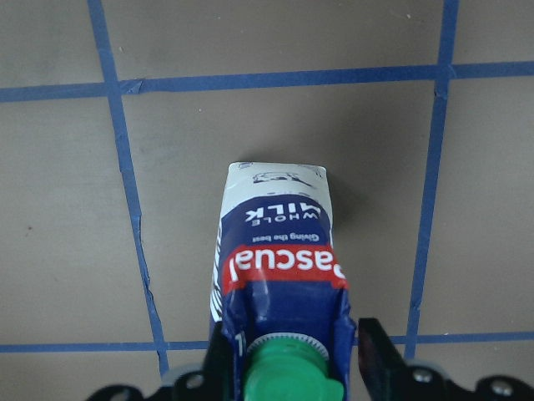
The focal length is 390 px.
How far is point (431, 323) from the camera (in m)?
0.35
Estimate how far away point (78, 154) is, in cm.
29.7
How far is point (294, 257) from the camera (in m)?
0.15
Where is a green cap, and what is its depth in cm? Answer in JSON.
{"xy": [288, 371], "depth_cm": 13.0}
